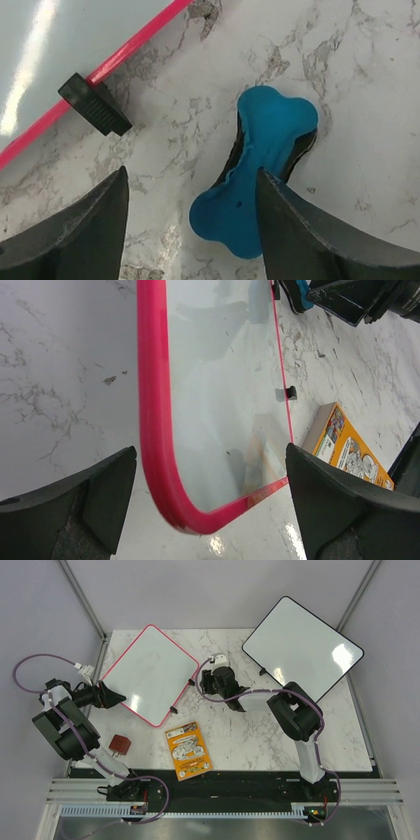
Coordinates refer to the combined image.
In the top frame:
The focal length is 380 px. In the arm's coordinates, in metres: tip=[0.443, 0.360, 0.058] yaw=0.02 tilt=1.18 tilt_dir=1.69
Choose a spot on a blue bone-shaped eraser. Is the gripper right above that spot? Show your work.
Blue bone-shaped eraser: at (262, 150)
Where the gripper would land: (202, 186)
Error right in the picture ~ 0.027 m
Error up in the picture ~ 0.014 m
Picture right, in the arm's axes = (cos(yaw), sin(yaw)) = (cos(0.02), sin(0.02)) = (1.000, 0.020)
Picture up, in the arm's axes = (-sin(yaw), cos(yaw)) = (-0.020, 1.000)
Move = error right * picture right + error up * picture up = 0.027 * (1.000, 0.020) + 0.014 * (-0.020, 1.000) = (0.027, 0.015) m
Goal = tip + move = (0.443, 0.360) + (0.027, 0.015) = (0.470, 0.375) m
Distance to move = sqrt(0.027**2 + 0.015**2) = 0.031 m
Lined up (within 0.02 m)? 0.031 >= 0.02, so no
